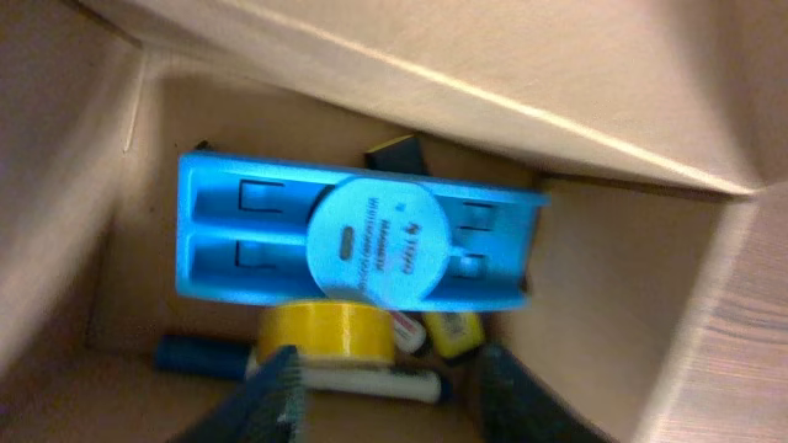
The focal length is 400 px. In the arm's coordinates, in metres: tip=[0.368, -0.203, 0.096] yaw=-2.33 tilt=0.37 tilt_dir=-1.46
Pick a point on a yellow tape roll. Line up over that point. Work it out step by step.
Yellow tape roll: at (340, 331)
Spot straight below the gripper: (356, 286)
Error right in the picture ≈ -0.007 m
Error up in the picture ≈ -0.012 m
Picture right, in the arm's axes = (cos(yaw), sin(yaw)) = (cos(-2.33), sin(-2.33)) = (-0.688, -0.725)
Picture up, in the arm's axes = (-sin(yaw), cos(yaw)) = (0.725, -0.688)
Move = error right × picture right + error up × picture up = -0.007 × (-0.688, -0.725) + (-0.012) × (0.725, -0.688) = (-0.004, 0.013) m
Goal = tip + move = (0.368, -0.203) + (-0.004, 0.013) = (0.364, -0.190) m
Length of the move = √((-0.004)² + 0.013²) = 0.014 m
Lined up to begin with (within 0.02 m)? 0.014 < 0.02, so yes
